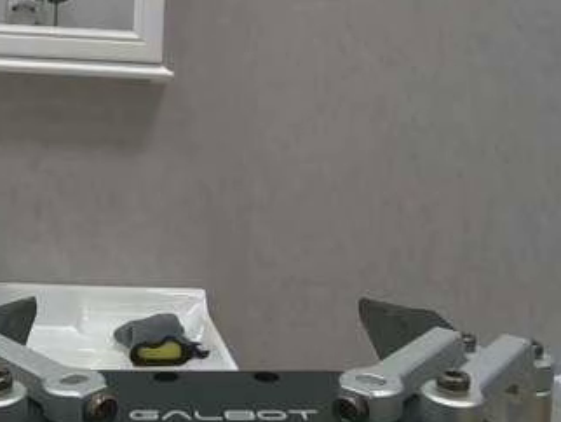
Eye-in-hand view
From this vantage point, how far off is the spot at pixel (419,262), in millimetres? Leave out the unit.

1349

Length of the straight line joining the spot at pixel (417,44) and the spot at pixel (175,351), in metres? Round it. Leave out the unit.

0.72

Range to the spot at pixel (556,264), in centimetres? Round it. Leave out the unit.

142

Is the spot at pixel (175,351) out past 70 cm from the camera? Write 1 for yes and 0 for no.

1

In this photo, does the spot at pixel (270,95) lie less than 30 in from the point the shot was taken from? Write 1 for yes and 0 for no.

0

